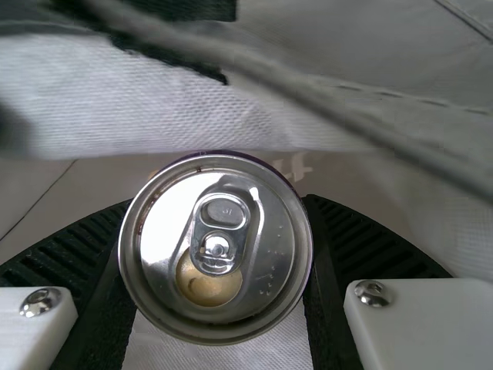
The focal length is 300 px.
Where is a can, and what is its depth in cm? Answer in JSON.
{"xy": [214, 243], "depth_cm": 8.2}
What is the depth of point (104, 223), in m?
0.094
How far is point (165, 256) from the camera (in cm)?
8.4
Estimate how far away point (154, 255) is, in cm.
8.5
